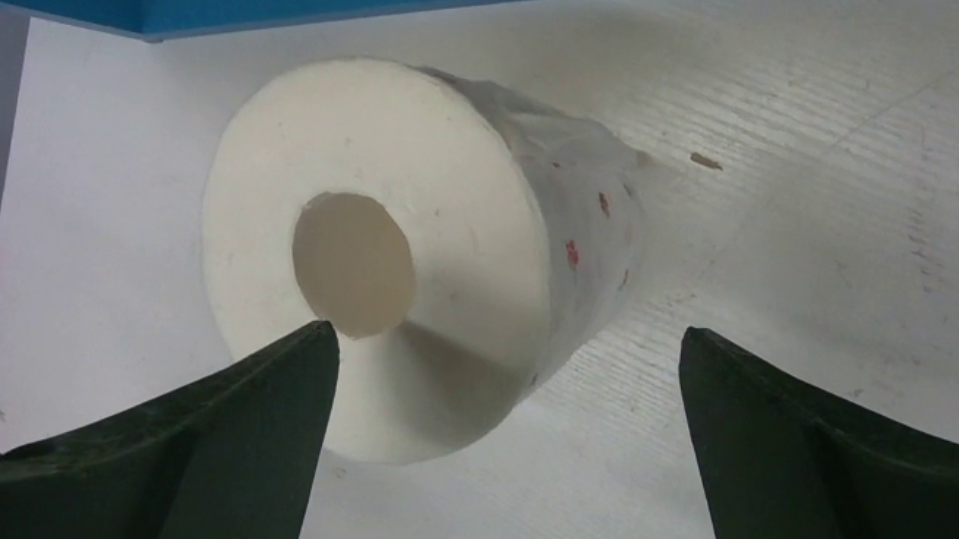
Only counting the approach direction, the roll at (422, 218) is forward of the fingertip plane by 27 millimetres.
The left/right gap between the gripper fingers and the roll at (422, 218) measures 21 millimetres left.
